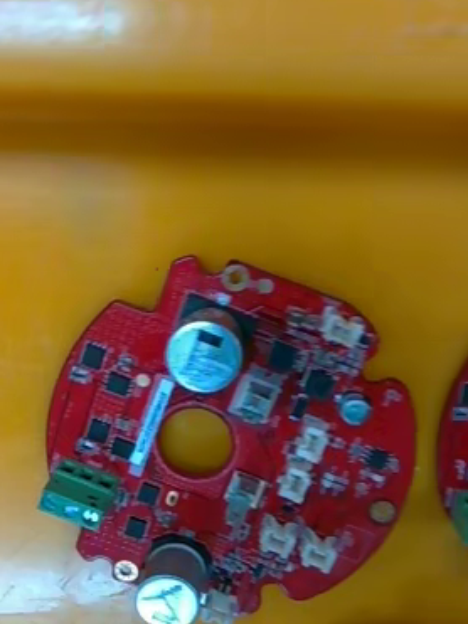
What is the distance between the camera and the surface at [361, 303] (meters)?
0.163 meters
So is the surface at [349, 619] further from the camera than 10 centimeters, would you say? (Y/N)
Y
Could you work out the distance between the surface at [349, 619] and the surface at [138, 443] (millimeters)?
88 millimeters
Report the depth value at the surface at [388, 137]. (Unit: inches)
6.0 inches
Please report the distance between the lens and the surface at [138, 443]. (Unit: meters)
0.162 meters
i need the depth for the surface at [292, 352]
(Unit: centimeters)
15.4 centimeters
